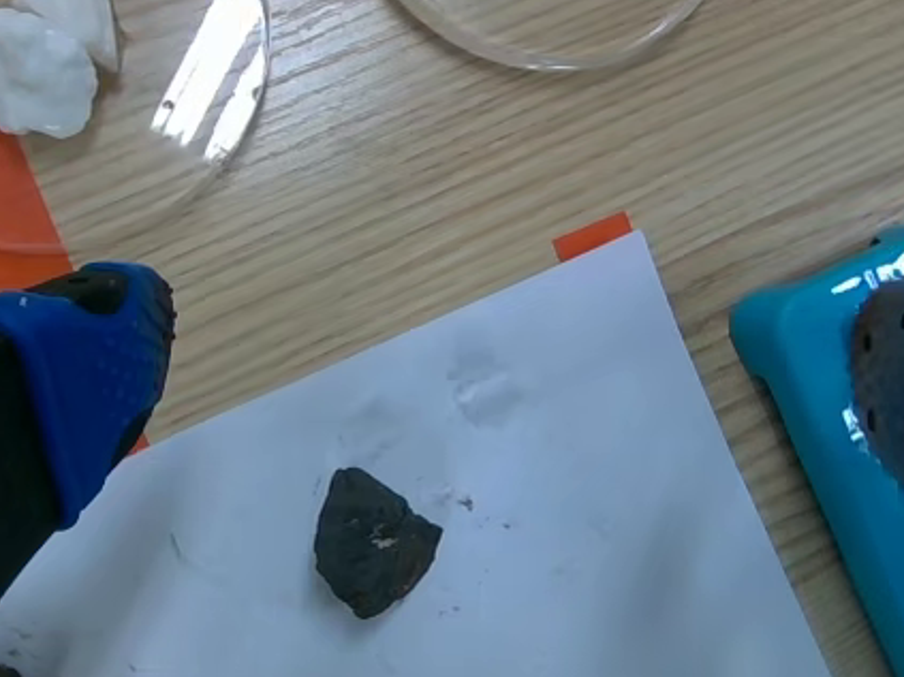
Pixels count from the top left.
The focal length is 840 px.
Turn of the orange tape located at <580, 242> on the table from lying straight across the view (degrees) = 24
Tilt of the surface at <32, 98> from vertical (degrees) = 69
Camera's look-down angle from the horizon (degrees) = 77
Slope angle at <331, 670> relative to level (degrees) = 0
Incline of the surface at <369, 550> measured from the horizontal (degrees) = 14
